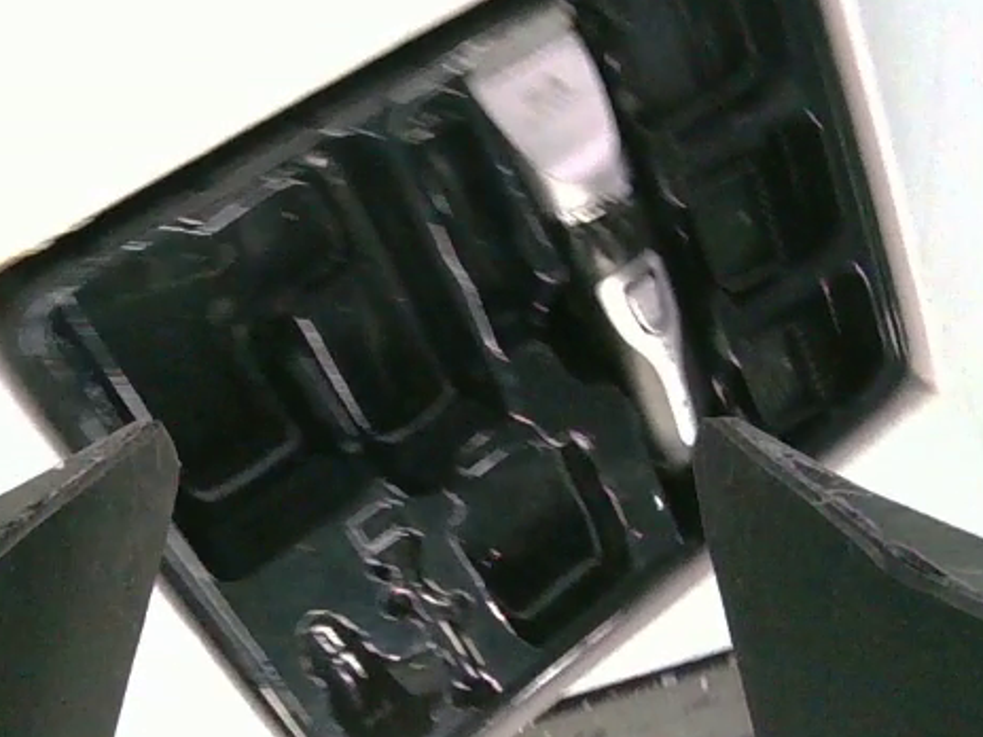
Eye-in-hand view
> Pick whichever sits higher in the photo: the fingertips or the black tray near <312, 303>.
the black tray near <312, 303>
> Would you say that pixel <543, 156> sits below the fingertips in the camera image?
no
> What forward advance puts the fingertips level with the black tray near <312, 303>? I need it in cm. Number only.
10.2
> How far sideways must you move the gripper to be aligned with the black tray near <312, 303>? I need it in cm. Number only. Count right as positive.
-3.7
